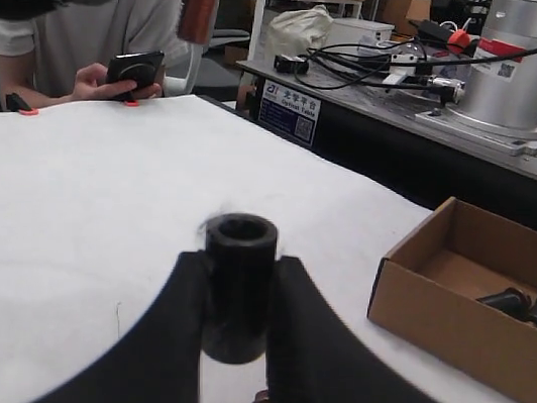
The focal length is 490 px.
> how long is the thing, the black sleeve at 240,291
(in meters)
0.036
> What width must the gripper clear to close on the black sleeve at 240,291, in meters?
0.014
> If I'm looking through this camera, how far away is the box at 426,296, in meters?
0.312
